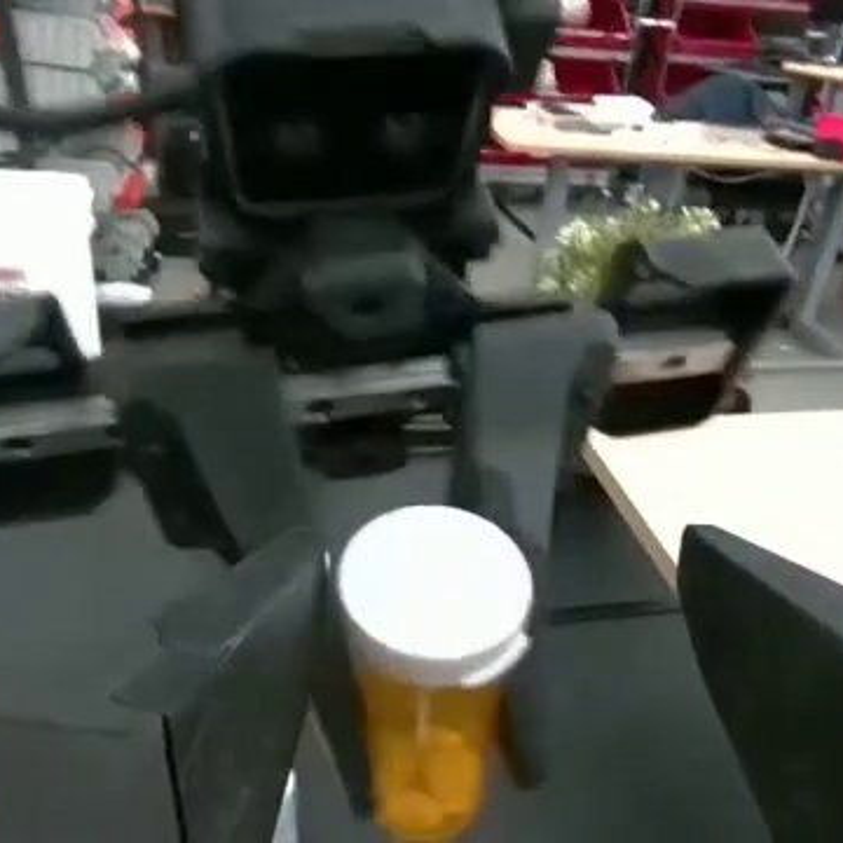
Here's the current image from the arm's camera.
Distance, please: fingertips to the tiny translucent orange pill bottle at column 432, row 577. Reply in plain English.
About 1.1cm from the tiny translucent orange pill bottle at column 432, row 577.
